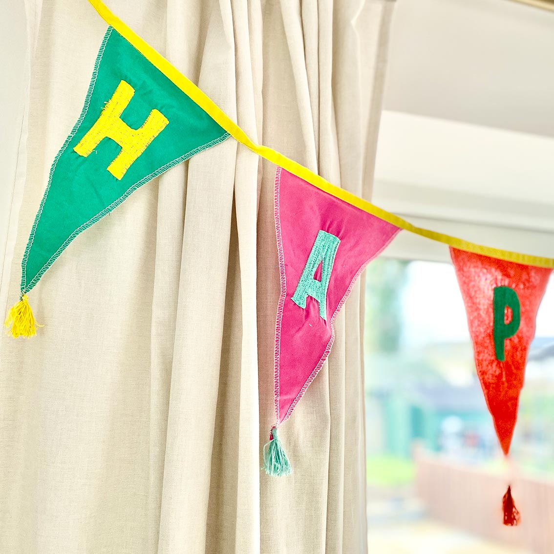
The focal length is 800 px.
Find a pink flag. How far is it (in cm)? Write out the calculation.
Position in the image: (313, 280)
Edges: (278, 473), (329, 194)
Apparent span = sqrt((329 - 278)**2 + (473 - 194)**2) = 284 px
Real span ~ 27.3 cm
Depth = focal length * real span / apparent span = 800 * 27.3 / 284 = 76.9 cm
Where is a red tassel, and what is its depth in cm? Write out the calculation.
Position in the image: (510, 509)
Edges: (508, 487), (513, 525)
Apparent span = sqrt((513 - 508)**2 + (525 - 487)**2) = 38 px
Real span ~ 4.3 cm
Depth = focal length * real span / apparent span = 800 * 4.3 / 38 = 90.5 cm
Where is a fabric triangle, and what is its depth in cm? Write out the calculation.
Position in the image: (114, 149)
Edges: (21, 290), (165, 75)
Apparent span = sqrt((165 - 21)**2 + (290 - 75)**2) = 259 px
Real span ~ 23.6 cm
Depth = focal length * real span / apparent span = 800 * 23.6 / 259 = 72.9 cm
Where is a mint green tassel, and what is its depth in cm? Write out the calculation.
Position in the image: (276, 457)
Edges: (271, 429), (279, 476)
Apparent span = sqrt((279 - 271)**2 + (476 - 429)**2) = 48 px
Real span ~ 4.3 cm
Depth = focal length * real span / apparent span = 800 * 4.3 / 48 = 71.7 cm
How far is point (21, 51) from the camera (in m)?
0.794
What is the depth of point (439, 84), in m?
0.949
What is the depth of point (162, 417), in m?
0.731
